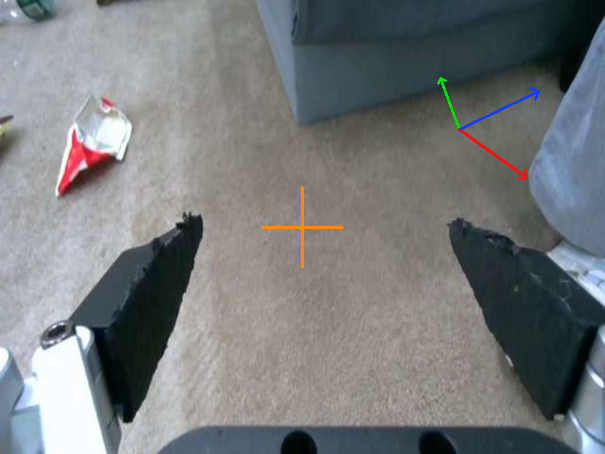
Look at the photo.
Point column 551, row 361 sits 84 mm from the camera.
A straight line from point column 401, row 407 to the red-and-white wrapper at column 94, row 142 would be 546 mm long.
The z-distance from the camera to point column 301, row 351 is 359 mm.
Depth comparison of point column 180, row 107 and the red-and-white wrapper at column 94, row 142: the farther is point column 180, row 107.
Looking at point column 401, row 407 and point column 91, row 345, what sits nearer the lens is point column 91, row 345.
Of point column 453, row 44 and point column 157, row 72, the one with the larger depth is point column 157, row 72.
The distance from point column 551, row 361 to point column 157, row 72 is 743 mm.
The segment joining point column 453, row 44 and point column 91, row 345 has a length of 581 mm.
